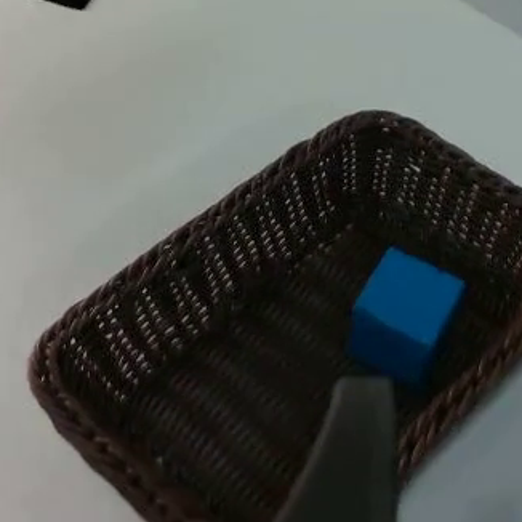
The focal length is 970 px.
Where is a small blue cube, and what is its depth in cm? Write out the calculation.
Pixel: (405, 305)
Opposite edges: (376, 369), (425, 263)
Apparent size = √((425 - 376)² + (369 - 263)²) = 117 px
True size ≈ 7.0 cm
Distance = focal length · true size / apparent size = 970 · 7.0 / 117 = 58.0 cm
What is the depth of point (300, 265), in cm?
64.3
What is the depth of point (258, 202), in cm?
60.8
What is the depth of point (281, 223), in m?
0.628
